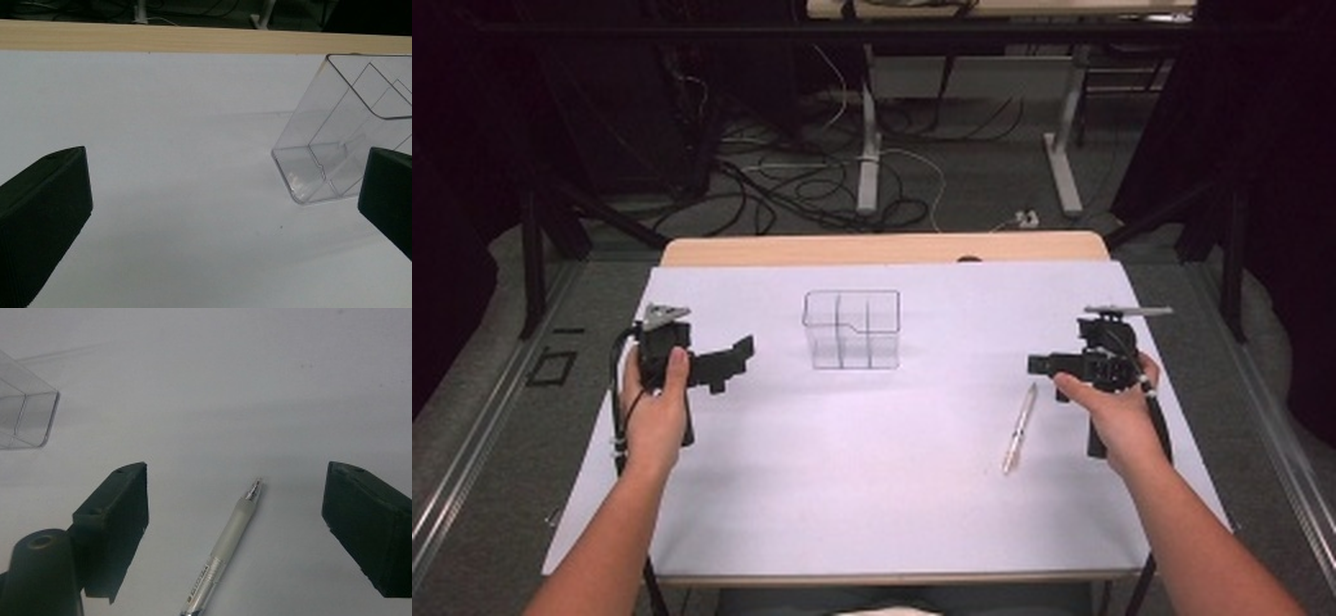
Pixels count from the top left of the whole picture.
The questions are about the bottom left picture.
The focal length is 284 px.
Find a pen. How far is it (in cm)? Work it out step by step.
Pixel: (221, 555)
Edges: (213, 547), (231, 557)
Size in pixels = √((231 - 213)² + (557 - 547)²) = 21 px
Physical size ≈ 1.2 cm
Depth = focal length · physical size / size in pixels = 284 · 1.2 / 21 = 16.2 cm
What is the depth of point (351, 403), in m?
0.18
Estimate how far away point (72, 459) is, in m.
0.24
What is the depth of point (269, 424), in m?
0.19
